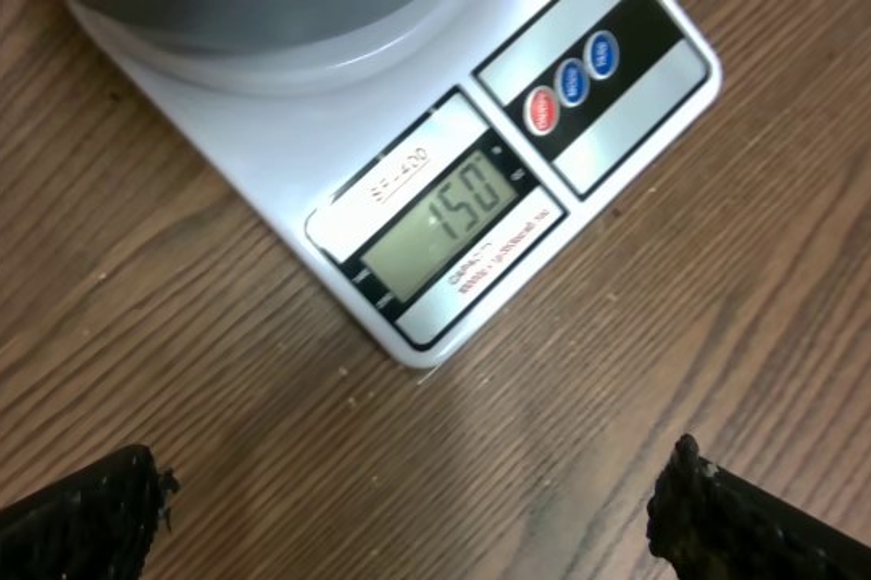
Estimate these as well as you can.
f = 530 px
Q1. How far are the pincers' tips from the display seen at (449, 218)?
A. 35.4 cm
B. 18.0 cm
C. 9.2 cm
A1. C

